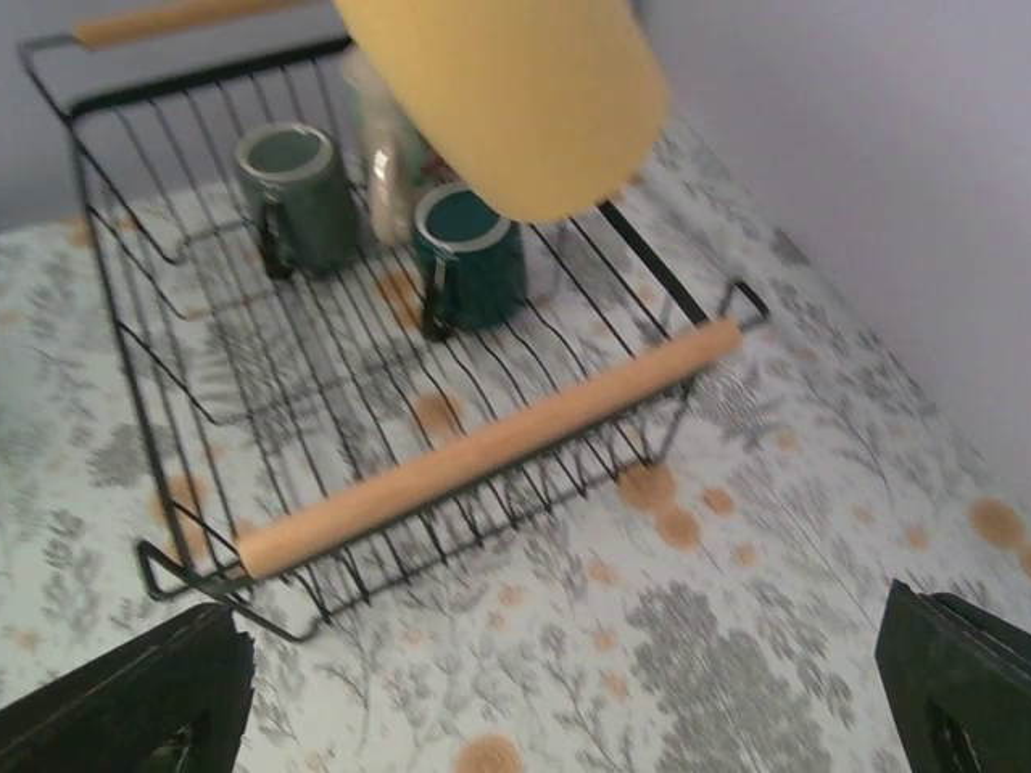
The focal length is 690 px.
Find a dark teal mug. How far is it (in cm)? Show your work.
Position in the image: (469, 245)
Opposite edges: (419, 263), (524, 253)
Size in pixels = sqrt((524 - 419)^2 + (263 - 253)^2) = 105 px
True size ≈ 8.2 cm
Depth = focal length * true size / size in pixels = 690 * 8.2 / 105 = 53.9 cm
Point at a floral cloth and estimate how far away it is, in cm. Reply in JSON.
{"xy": [645, 640], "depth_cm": 45.6}
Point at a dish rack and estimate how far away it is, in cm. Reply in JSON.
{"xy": [298, 395], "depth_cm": 55.3}
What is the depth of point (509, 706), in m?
0.429
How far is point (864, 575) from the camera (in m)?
0.488
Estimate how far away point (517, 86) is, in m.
0.204
